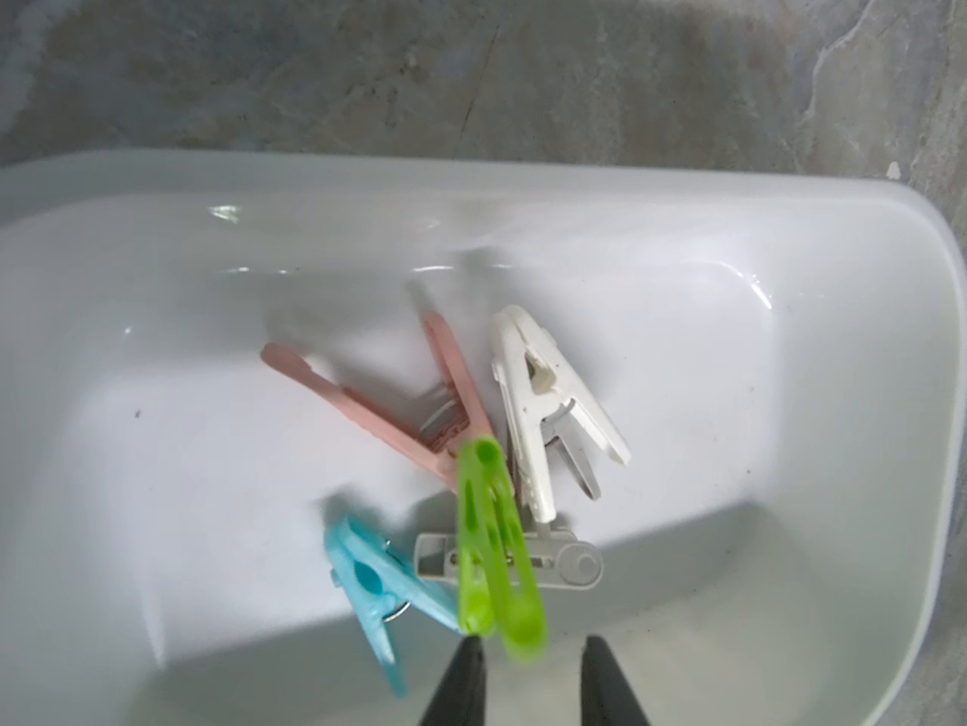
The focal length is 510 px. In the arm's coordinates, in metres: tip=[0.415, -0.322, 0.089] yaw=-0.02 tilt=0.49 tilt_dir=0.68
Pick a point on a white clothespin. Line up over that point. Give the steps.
White clothespin: at (546, 396)
Spot straight below the gripper: (445, 496)
Offset right in the picture ≈ 0.026 m
Offset up in the picture ≈ 0.033 m
Picture right, in the arm's axes = (cos(yaw), sin(yaw)) = (cos(-0.02), sin(-0.02)) = (1.000, -0.020)
Picture up, in the arm's axes = (-sin(yaw), cos(yaw)) = (0.020, 1.000)
Move = offset right × picture right + offset up × picture up = 0.026 × (1.000, -0.020) + 0.033 × (0.020, 1.000) = (0.027, 0.032) m
Goal = tip + move = (0.415, -0.322) + (0.027, 0.032) = (0.442, -0.290) m
Length of the move = √(0.027² + 0.032²) = 0.042 m
Already lined up (within 0.02 m)? 0.042 ≥ 0.02, so no
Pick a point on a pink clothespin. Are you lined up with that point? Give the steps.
Pink clothespin: at (431, 453)
Spot straight below the gripper: (445, 496)
Offset right in the picture ≈ -0.006 m
Offset up in the picture ≈ 0.018 m
Picture right, in the arm's axes = (cos(yaw), sin(yaw)) = (cos(-0.02), sin(-0.02)) = (1.000, -0.020)
Picture up, in the arm's axes = (-sin(yaw), cos(yaw)) = (0.020, 1.000)
Move = offset right × picture right + offset up × picture up = -0.006 × (1.000, -0.020) + 0.018 × (0.020, 1.000) = (-0.006, 0.018) m
Goal = tip + move = (0.415, -0.322) + (-0.006, 0.018) = (0.409, -0.304) m
Length of the move = √((-0.006)² + 0.018²) = 0.019 m
Lined up (within 0.02 m)? 0.019 < 0.02, so yes
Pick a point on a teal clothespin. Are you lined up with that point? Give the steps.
Teal clothespin: at (380, 585)
Spot straight below the gripper: (445, 496)
Offset right in the picture ≈ -0.022 m
Offset up in the picture ≈ -0.021 m
Picture right, in the arm's axes = (cos(yaw), sin(yaw)) = (cos(-0.02), sin(-0.02)) = (1.000, -0.020)
Picture up, in the arm's axes = (-sin(yaw), cos(yaw)) = (0.020, 1.000)
Move = offset right × picture right + offset up × picture up = -0.022 × (1.000, -0.020) + (-0.021) × (0.020, 1.000) = (-0.022, -0.021) m
Goal = tip + move = (0.415, -0.322) + (-0.022, -0.021) = (0.393, -0.343) m
Length of the move = √((-0.022)² + (-0.021)²) = 0.030 m
Lined up (within 0.02 m)? 0.030 ≥ 0.02, so no
